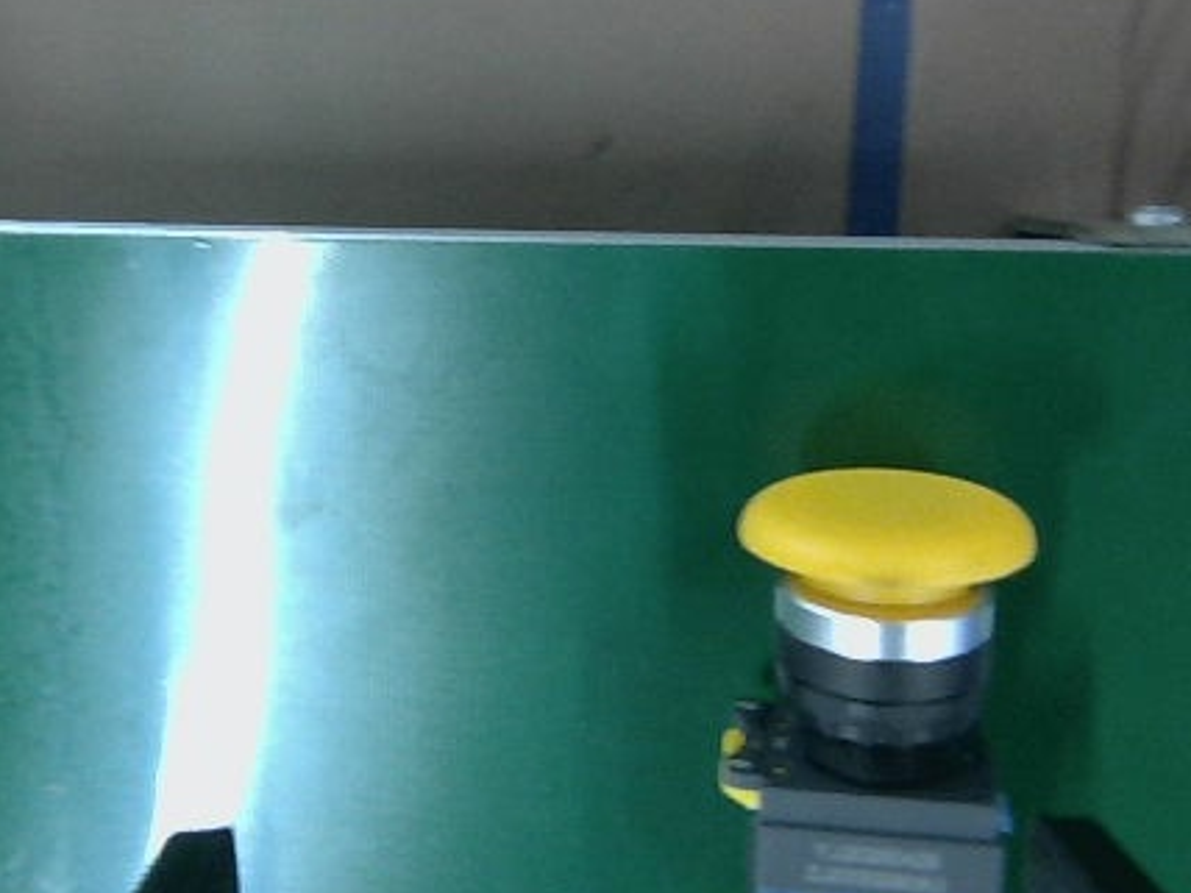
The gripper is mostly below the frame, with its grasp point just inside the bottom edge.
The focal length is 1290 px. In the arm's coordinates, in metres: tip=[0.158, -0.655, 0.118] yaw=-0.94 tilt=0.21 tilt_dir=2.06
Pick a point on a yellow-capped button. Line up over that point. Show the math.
Yellow-capped button: pixel (872, 538)
Spot straight below the gripper: (668, 711)
Gap right in the image ≈ 0.031 m
Gap up in the image ≈ 0.034 m
Image right, in the arm's axes = (cos(yaw), sin(yaw)) = (cos(-0.94), sin(-0.94)) = (0.590, -0.808)
Image up, in the arm's axes = (-sin(yaw), cos(yaw)) = (0.808, 0.590)
Move = gap right × image right + gap up × image up = 0.031 × (0.590, -0.808) + 0.034 × (0.808, 0.590) = (0.046, -0.005) m
New position = tip + move = (0.158, -0.655) + (0.046, -0.005) = (0.204, -0.660) m
Length of the move = √(0.046² + (-0.005)²) = 0.046 m
Lined up before the move (within 0.02 m)? 0.046 ≥ 0.02, so no
